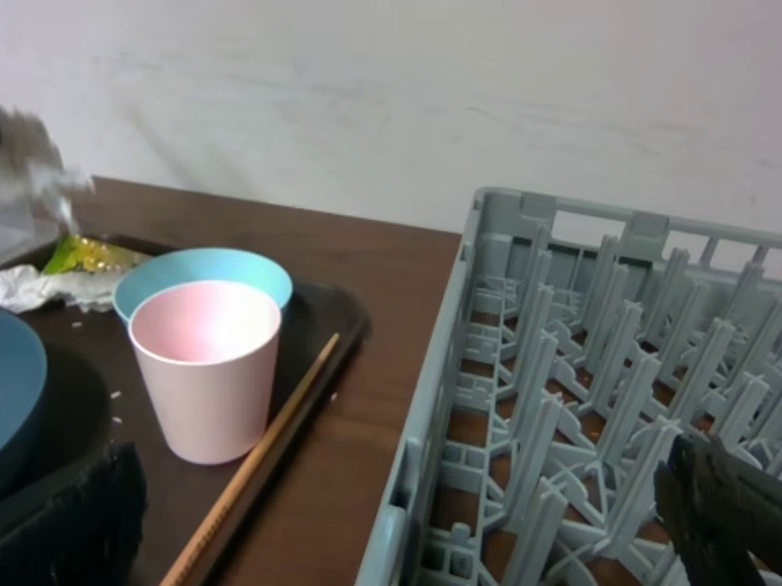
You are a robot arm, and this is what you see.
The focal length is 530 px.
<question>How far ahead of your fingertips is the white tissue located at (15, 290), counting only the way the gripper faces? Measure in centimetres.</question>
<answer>29.0 centimetres.</answer>
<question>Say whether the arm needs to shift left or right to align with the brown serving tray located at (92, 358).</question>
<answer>Left.</answer>
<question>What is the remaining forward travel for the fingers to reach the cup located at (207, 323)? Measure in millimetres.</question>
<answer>196 millimetres.</answer>
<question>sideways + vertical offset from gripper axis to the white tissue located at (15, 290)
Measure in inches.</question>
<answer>Left 11.4 inches; down 3.7 inches.</answer>
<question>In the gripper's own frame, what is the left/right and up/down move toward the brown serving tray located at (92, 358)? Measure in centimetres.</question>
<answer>Left 20.8 centimetres; down 12.1 centimetres.</answer>
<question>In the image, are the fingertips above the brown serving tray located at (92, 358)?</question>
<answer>No.</answer>
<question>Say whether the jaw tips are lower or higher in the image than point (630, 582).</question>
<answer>Higher.</answer>
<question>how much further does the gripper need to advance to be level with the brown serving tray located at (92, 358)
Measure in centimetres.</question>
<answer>23.5 centimetres.</answer>
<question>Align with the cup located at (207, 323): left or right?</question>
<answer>Left.</answer>
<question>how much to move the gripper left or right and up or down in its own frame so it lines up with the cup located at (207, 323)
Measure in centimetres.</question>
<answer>Left 10.8 centimetres; down 7.2 centimetres.</answer>
